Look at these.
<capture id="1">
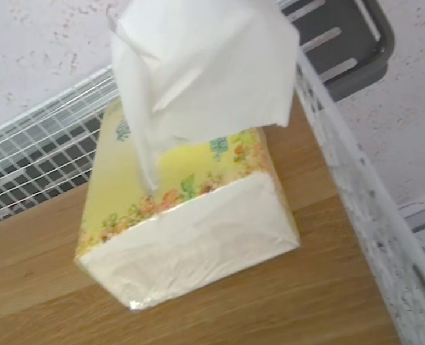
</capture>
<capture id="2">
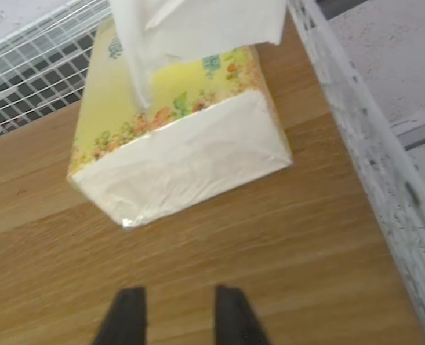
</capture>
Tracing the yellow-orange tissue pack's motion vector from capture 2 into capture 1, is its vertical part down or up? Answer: Down
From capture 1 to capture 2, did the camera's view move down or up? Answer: Down
